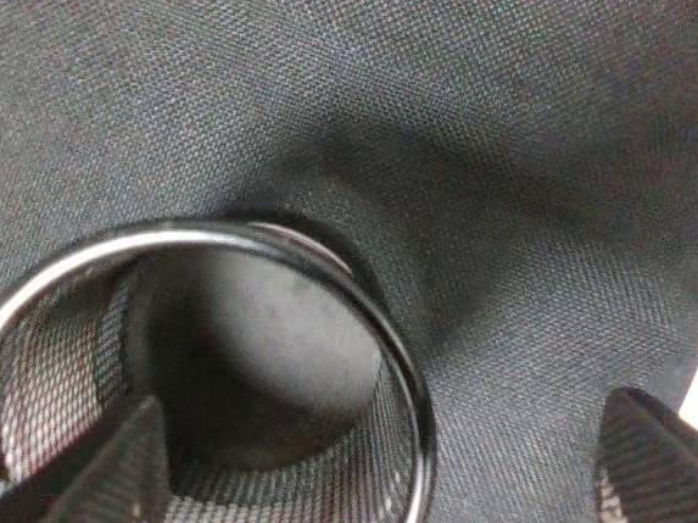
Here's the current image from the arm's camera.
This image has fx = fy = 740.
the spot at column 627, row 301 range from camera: 22.5 cm
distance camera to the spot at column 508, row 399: 22.8 cm
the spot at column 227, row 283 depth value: 21.4 cm
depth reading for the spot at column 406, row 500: 14.6 cm
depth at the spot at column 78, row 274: 13.6 cm
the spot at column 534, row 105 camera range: 21.5 cm
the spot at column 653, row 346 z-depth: 22.7 cm
